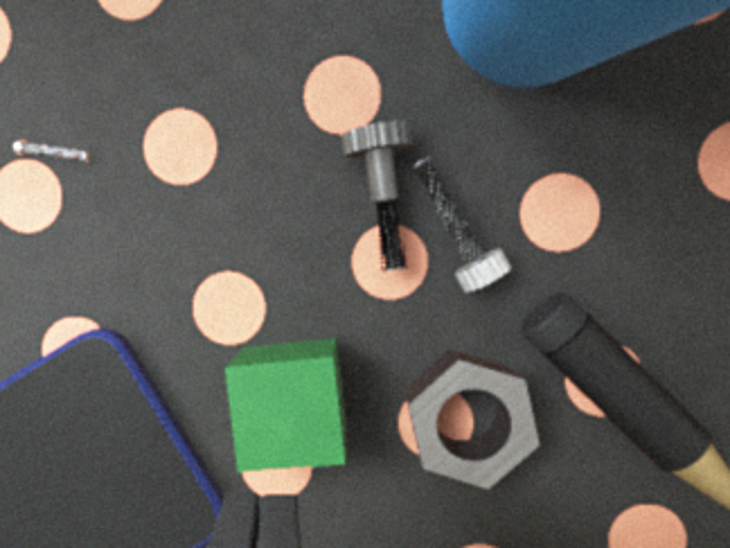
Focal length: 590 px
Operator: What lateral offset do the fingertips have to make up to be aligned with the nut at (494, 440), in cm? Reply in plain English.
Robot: The lateral shift required before the jaws line up with the nut at (494, 440) is 6.0 cm right.
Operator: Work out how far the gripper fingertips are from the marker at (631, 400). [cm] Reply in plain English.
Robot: The straight-line distance between the gripper tips and the marker at (631, 400) is 11.1 cm.
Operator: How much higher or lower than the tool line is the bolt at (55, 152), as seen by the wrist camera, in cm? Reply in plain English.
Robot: Viewed through the wrist-mounted camera, the bolt at (55, 152) is displaced vertically from the gripper's boresight by 5.0 cm up.
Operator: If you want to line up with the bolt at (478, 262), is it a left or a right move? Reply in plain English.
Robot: The lateral correction needed for the bolt at (478, 262) is to the right.
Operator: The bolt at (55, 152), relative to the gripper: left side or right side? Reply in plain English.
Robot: With respect to the fingers, the bolt at (55, 152) is located on the left.
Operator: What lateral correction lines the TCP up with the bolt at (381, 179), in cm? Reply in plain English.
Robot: Centering the tool tip on the bolt at (381, 179) calls for a sideways translation of 2.7 cm right.
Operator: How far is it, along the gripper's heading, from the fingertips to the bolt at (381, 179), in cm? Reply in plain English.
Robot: Along where the gripper points, the separation between its tips and the bolt at (381, 179) is 8.2 cm.
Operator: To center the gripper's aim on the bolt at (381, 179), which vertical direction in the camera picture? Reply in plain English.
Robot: In the wrist camera image, pointing straight at the bolt at (381, 179) requires the gripper to move up.
